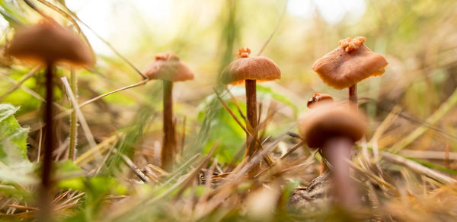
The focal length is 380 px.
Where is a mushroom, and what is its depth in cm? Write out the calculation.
Position in the image: (49, 54)
Endpoints: (47, 212), (49, 19)
Span in the image = √((49 − 47)² + (212 − 19)²) = 193 px
Actual span ≈ 6.2 cm
Depth = focal length × actual span ÷ span in the image = 380 × 6.2 ÷ 193 = 12.2 cm
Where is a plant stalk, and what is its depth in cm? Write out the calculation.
Position in the image: (251, 122)
Endpoints: (250, 79), (253, 176)
Span in the image = √((253 − 250)² + (176 − 79)²) = 97 px
Actual span ≈ 5.0 cm
Depth = focal length × actual span ÷ span in the image = 380 × 5.0 ÷ 97 = 19.6 cm
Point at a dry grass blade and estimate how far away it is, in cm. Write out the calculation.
Position in the image: (100, 97)
Endpoints: (55, 116), (148, 79)
Span in the image = √((148 − 55)² + (116 − 79)²) = 100 px
Actual span ≈ 4.7 cm
Depth = focal length × actual span ÷ span in the image = 380 × 4.7 ÷ 100 = 17.9 cm
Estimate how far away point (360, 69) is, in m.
0.152
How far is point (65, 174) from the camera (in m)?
0.140
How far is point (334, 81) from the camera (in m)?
0.156
